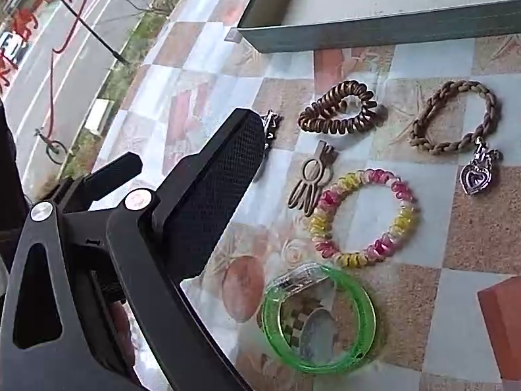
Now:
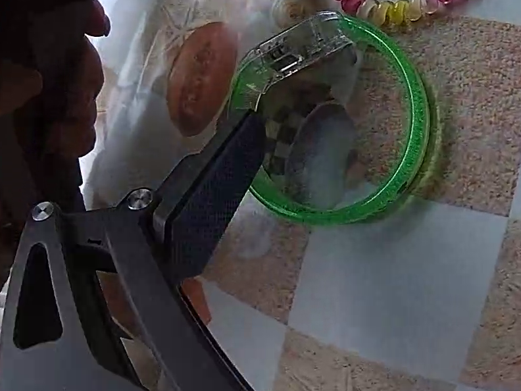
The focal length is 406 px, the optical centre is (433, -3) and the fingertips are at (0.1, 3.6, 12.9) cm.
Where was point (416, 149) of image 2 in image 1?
[367, 336]
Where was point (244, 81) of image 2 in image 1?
[270, 297]
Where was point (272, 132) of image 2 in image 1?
[290, 323]
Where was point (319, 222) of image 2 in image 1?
[318, 371]
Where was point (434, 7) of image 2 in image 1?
[374, 257]
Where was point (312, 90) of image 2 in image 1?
[310, 301]
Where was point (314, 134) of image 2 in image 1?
[313, 325]
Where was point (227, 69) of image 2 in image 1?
[259, 287]
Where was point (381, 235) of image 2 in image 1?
[352, 380]
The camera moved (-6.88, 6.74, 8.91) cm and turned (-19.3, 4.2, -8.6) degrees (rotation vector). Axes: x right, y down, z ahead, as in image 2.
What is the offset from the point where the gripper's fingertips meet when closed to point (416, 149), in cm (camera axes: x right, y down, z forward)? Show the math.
In image 1: (367, 336)
Lens distortion: too large to triangulate
Estimated depth ~ 12.5 cm
Right of the camera ~ -0.5 cm
Down from the camera ~ 4.9 cm
Offset = (right, down, depth) - fingertips = (-0.5, 4.9, 12.5) - (0.1, 3.6, 12.9) = (-0.6, 1.3, -0.4) cm
Between the fingers? maybe
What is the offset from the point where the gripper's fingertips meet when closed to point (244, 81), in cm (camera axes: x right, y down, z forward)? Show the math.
In image 1: (270, 297)
Lens distortion: too large to triangulate
Estimated depth ~ 14.1 cm
Right of the camera ~ -7.2 cm
Down from the camera ~ 3.2 cm
Offset = (right, down, depth) - fingertips = (-7.2, 3.2, 14.1) - (0.1, 3.6, 12.9) = (-7.3, -0.4, 1.2) cm
Between the fingers? no
